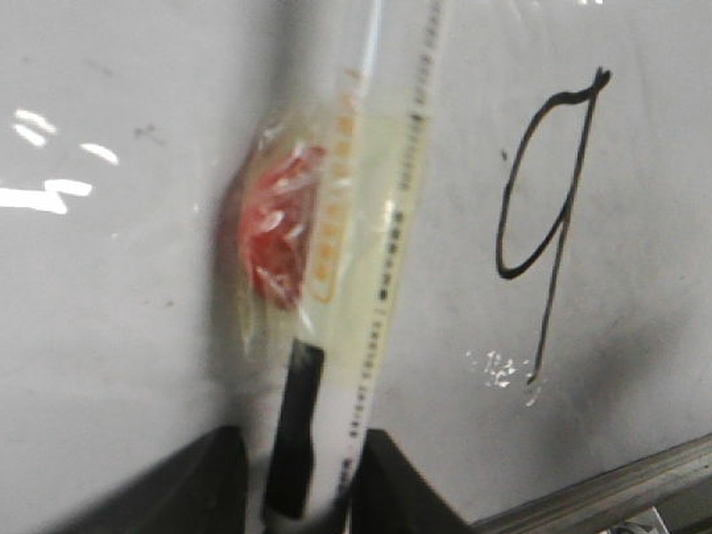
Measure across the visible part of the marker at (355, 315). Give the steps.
Physical size: about 1.5 cm
Edge pixels: (298, 306), (389, 321)
Apparent size = sqrt((389 - 298)^2 + (321 - 306)^2) = 92 px
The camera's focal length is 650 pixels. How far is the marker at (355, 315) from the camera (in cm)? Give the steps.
Distance = focal length * physical size / apparent size = 650 * 1.5 / 92 = 10.6 cm
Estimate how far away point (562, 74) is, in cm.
16.2
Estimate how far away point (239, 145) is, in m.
0.114
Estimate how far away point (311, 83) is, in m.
0.119
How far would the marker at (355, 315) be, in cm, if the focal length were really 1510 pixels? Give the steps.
Distance = focal length * physical size / apparent size = 1510 * 1.5 / 92 = 24.6 cm
